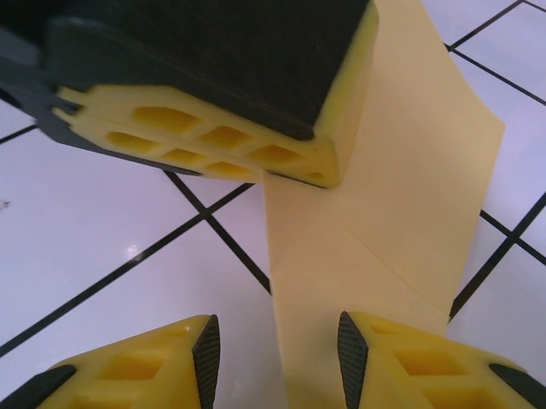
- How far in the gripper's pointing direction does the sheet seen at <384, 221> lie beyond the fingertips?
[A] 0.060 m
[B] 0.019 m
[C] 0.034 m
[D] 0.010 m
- A
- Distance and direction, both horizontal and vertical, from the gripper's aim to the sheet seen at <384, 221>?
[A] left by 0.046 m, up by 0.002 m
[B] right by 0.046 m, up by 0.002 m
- B
